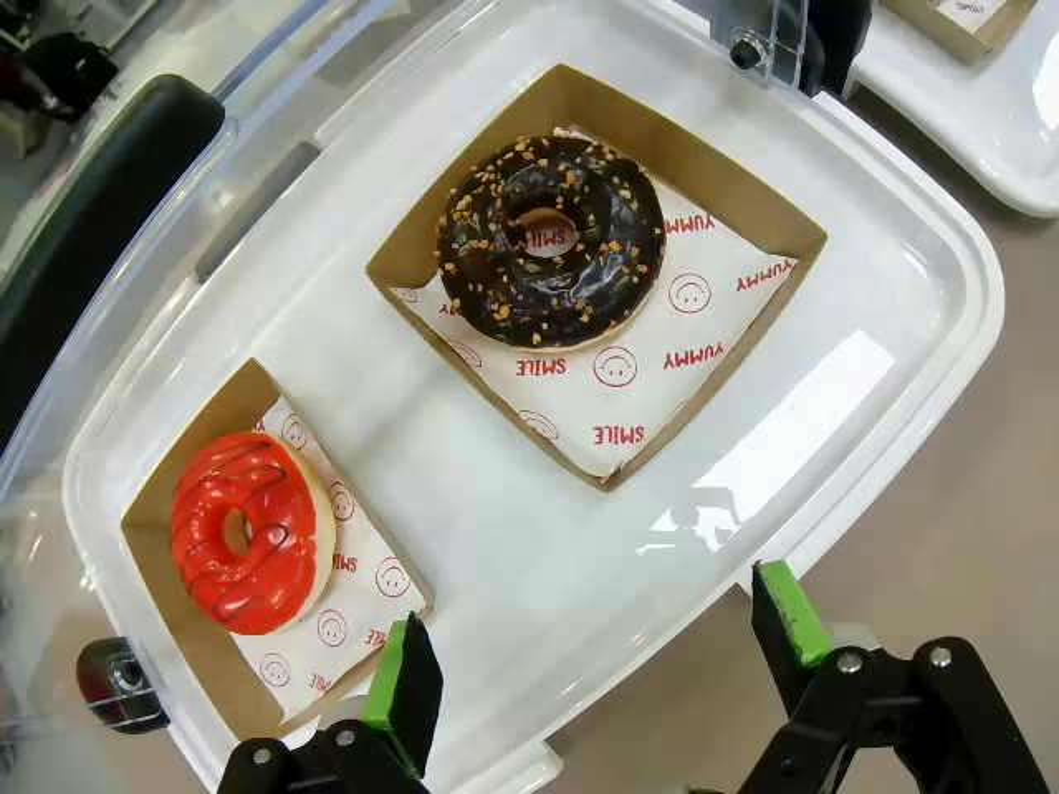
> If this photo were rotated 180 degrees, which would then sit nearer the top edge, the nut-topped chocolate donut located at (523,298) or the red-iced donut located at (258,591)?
The red-iced donut.
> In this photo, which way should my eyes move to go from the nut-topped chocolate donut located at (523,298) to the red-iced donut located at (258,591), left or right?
Left.
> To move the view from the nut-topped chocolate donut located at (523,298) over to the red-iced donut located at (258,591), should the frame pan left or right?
Left.
